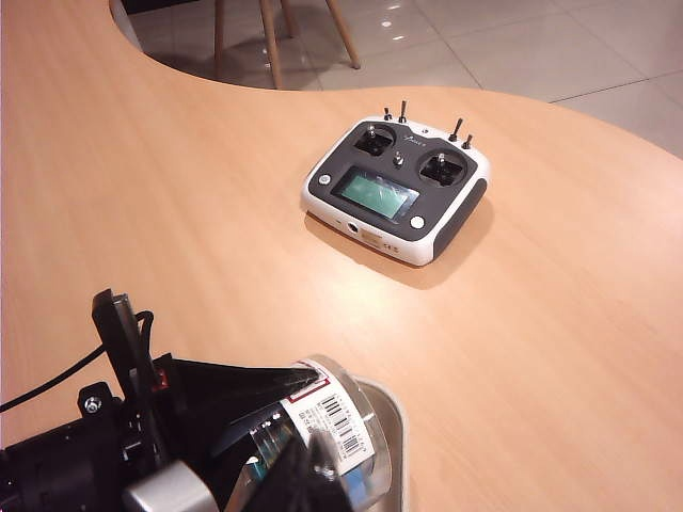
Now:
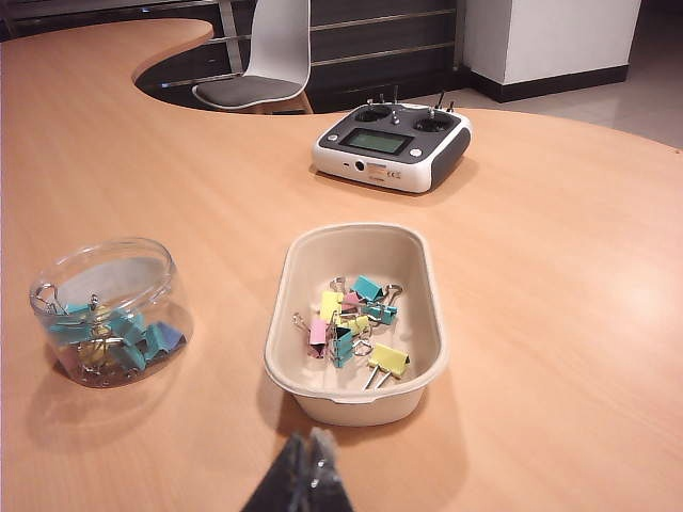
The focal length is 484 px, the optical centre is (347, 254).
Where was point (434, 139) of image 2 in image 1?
[442, 199]
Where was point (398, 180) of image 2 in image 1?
[396, 253]
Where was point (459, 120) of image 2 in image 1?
[475, 165]
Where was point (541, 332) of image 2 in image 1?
out of view
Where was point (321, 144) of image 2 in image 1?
[311, 189]
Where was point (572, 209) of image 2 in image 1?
[591, 310]
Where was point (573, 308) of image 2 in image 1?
[562, 492]
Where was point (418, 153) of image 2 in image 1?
[420, 223]
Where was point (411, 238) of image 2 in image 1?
[392, 406]
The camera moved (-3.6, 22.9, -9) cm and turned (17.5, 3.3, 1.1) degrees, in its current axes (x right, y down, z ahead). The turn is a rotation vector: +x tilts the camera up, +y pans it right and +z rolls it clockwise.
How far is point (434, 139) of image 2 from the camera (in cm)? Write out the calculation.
Same point in image 1: (442, 199)
Lens distortion: small
With the camera's turn undone = (442, 199) rotated by (-17.5, -3.3, -1.1) degrees = (414, 347)
Disparity in y = 347 - 139 = 208 px
Pixels from centre = 347 - 254 = 93 px
Depth = (focal length · move down - pixels from centre · move ahead) / disparity = (484 · 22.9 - 93 · (-9)) / 208 = (11083.6 - (-837)) / 208 = 11920.6 / 208 = 57.3 cm
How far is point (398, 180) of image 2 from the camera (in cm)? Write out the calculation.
Same point in image 1: (396, 253)
Lens distortion: small
With the camera's turn undone = (396, 253) rotated by (-17.5, -3.3, -1.1) degrees = (371, 404)
Disparity in y = 404 - 180 = 224 px
Pixels from centre = 404 - 254 = 150 px
Depth = (focal length · move down - pixels from centre · move ahead) / disparity = (484 · 22.9 - 150 · (-9)) / 224 = (11083.6 - (-1350)) / 224 = 12433.6 / 224 = 55.5 cm
